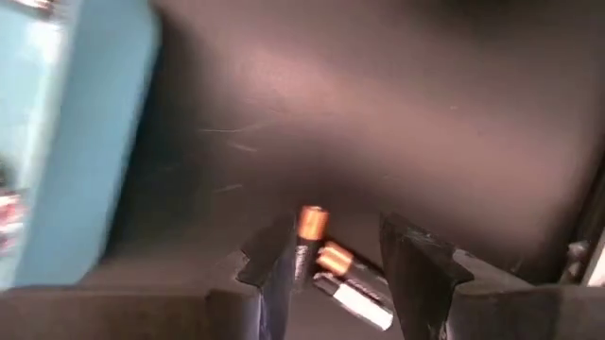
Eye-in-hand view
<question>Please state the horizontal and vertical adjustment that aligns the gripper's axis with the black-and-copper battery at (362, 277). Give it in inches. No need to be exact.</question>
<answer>1 in right; 3 in down</answer>
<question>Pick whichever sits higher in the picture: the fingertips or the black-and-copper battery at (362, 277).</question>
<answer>the fingertips</answer>
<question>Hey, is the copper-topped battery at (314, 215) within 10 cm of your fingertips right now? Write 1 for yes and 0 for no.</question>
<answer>1</answer>
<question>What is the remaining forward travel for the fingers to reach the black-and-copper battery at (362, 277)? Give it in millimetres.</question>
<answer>54 mm</answer>
